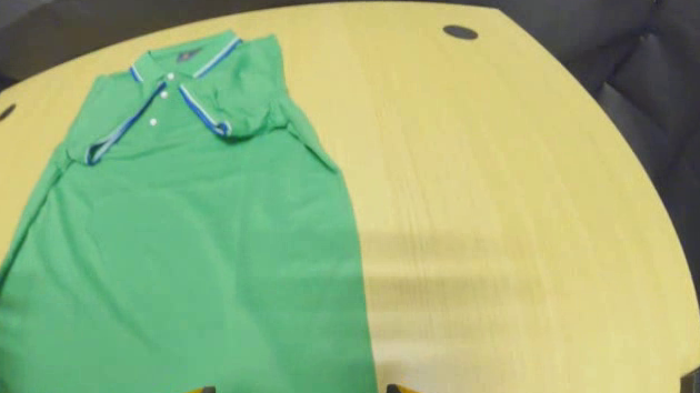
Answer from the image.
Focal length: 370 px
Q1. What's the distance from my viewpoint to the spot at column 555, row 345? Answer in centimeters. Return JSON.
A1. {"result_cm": 20.1}

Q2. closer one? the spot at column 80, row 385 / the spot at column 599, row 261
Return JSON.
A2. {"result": "spot at column 80, row 385"}

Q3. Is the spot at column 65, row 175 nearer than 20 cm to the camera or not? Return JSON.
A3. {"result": false}

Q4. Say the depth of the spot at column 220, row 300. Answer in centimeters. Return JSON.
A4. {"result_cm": 22.3}

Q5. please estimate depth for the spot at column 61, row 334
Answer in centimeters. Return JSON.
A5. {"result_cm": 19.7}

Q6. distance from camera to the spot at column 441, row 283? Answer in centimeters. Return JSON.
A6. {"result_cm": 23.3}

